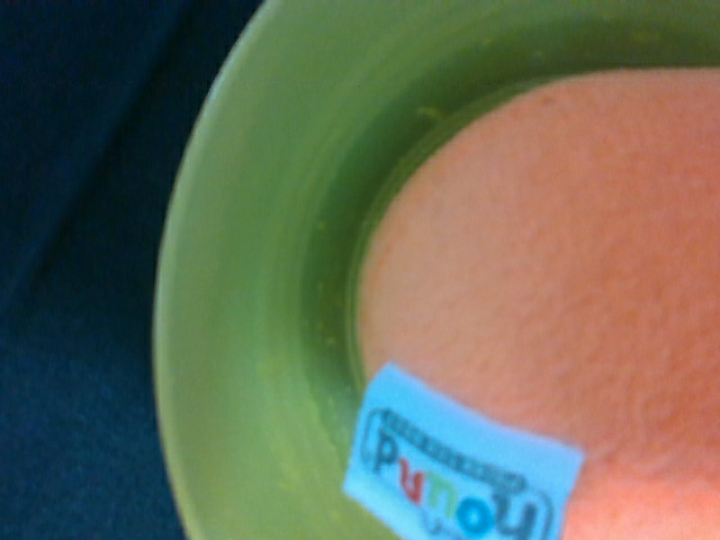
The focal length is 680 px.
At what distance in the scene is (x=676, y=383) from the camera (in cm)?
5.9

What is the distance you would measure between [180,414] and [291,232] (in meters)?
0.04

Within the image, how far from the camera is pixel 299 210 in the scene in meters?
0.10

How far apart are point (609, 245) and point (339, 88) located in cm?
4.8

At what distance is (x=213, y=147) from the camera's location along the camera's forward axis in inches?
3.00

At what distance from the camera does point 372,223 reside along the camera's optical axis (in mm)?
119

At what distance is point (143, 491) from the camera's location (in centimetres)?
12.3

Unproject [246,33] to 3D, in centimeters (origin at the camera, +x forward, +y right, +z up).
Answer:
(7.4, -1.2, 2.6)

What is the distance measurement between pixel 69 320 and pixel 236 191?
5.7 cm

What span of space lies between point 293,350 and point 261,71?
0.05 m

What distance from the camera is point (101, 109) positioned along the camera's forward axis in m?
0.12

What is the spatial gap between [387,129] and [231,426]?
0.06 m

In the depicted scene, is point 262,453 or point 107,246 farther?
point 107,246

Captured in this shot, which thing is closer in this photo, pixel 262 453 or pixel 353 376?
pixel 262 453

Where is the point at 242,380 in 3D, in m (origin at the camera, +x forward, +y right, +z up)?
(0.089, -0.016, -0.014)

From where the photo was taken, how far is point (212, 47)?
0.12m

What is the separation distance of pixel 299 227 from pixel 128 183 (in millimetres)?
37

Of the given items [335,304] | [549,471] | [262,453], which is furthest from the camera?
[335,304]

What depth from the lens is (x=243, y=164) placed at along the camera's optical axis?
83 mm

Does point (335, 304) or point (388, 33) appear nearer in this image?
point (388, 33)

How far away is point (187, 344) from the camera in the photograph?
78 millimetres

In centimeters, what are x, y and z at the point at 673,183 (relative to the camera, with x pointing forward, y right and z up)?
(6.3, 2.8, 0.8)

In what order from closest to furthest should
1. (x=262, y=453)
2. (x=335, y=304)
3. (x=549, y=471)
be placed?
(x=549, y=471)
(x=262, y=453)
(x=335, y=304)
